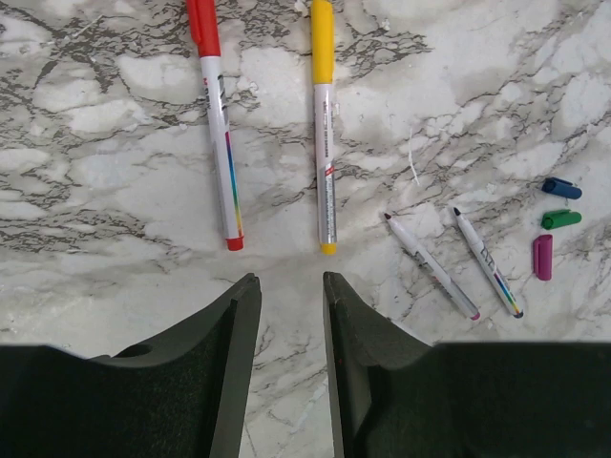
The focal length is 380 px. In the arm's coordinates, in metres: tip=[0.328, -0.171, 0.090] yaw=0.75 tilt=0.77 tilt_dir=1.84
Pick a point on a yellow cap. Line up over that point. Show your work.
Yellow cap: pixel (323, 43)
Going straight down, the gripper lands at: (245, 245)
Gap right in the image ≈ 0.045 m
Gap up in the image ≈ 0.108 m
Image right, in the arm's axes = (cos(yaw), sin(yaw)) = (cos(0.75), sin(0.75)) = (0.732, 0.682)
Image up, in the arm's axes = (-sin(yaw), cos(yaw)) = (-0.682, 0.732)
Move = gap right · image right + gap up · image up = 0.045 · (0.732, 0.682) + 0.108 · (-0.682, 0.732) = (-0.041, 0.110) m
Goal = tip + move = (0.328, -0.171) + (-0.041, 0.110) = (0.287, -0.061) m
Distance to move = √((-0.041)² + 0.110²) = 0.117 m
Lined up before moving (within 0.02 m)? 0.117 ≥ 0.02, so no
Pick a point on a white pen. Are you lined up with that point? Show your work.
White pen: pixel (475, 243)
Going straight down, the gripper lands at: (245, 245)
Gap right in the image ≈ 0.178 m
Gap up in the image ≈ -0.017 m
Image right, in the arm's axes = (cos(yaw), sin(yaw)) = (cos(0.75), sin(0.75)) = (0.732, 0.682)
Image up, in the arm's axes = (-sin(yaw), cos(yaw)) = (-0.682, 0.732)
Move = gap right · image right + gap up · image up = 0.178 · (0.732, 0.682) + (-0.017) · (-0.682, 0.732) = (0.142, 0.109) m
Goal = tip + move = (0.328, -0.171) + (0.142, 0.109) = (0.470, -0.062) m
Distance to move = √(0.142² + 0.109²) = 0.179 m
Lined up (within 0.02 m)? 0.179 ≥ 0.02, so no
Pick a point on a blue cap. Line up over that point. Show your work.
Blue cap: pixel (557, 186)
Going straight down, the gripper lands at: (245, 245)
Gap right in the image ≈ 0.262 m
Gap up in the image ≈ 0.024 m
Image right, in the arm's axes = (cos(yaw), sin(yaw)) = (cos(0.75), sin(0.75)) = (0.732, 0.682)
Image up, in the arm's axes = (-sin(yaw), cos(yaw)) = (-0.682, 0.732)
Move = gap right · image right + gap up · image up = 0.262 · (0.732, 0.682) + 0.024 · (-0.682, 0.732) = (0.175, 0.196) m
Goal = tip + move = (0.328, -0.171) + (0.175, 0.196) = (0.503, 0.025) m
Distance to move = √(0.175² + 0.196²) = 0.263 m
Lined up before moving (within 0.02 m)? 0.263 ≥ 0.02, so no
